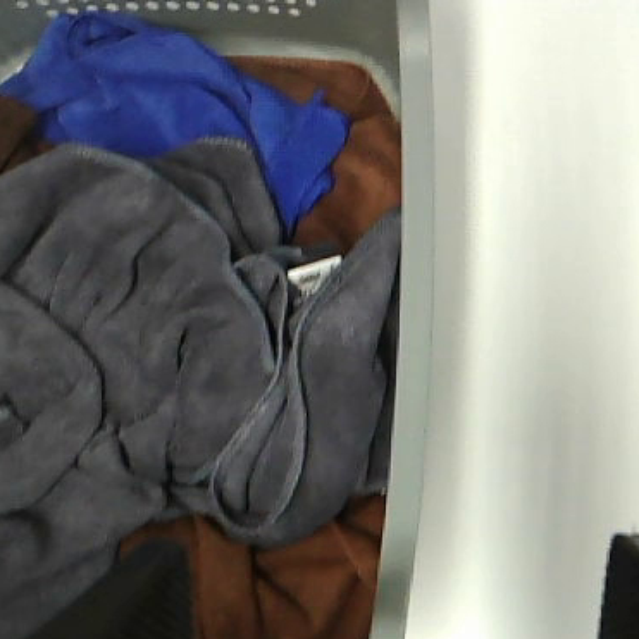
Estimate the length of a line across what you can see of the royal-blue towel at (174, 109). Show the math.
True size: about 16.2 cm
Endpoints: (33, 54), (330, 171)
Size in the image = sqrt((330 - 33)^2 + (171 - 54)^2) = 319 px
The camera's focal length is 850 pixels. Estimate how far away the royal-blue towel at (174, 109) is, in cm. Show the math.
Distance = focal length * true size / size in the image = 850 * 16.2 / 319 = 43.2 cm
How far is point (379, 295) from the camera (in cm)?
35.3
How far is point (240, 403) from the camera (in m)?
0.372
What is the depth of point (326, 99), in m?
0.430
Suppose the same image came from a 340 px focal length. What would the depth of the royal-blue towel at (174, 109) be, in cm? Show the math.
Distance = focal length * true size / size in the image = 340 * 16.2 / 319 = 17.3 cm
